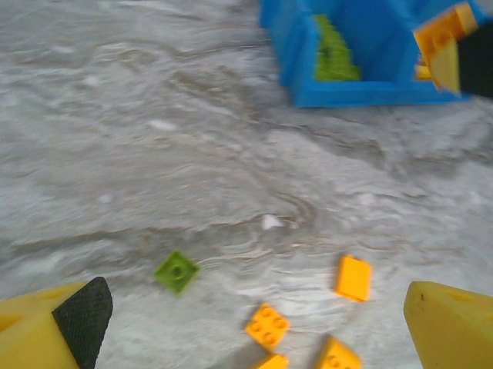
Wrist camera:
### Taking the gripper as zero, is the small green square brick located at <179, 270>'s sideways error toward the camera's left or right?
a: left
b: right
a

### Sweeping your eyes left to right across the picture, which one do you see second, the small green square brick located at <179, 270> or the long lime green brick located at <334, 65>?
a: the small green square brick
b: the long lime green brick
b

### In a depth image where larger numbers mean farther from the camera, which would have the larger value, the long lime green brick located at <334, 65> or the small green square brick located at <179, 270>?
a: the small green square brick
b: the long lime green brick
b

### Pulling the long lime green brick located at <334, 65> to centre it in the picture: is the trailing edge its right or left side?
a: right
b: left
a

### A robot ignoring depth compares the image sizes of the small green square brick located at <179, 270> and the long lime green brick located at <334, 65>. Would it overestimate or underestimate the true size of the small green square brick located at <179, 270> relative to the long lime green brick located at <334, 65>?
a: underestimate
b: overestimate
b

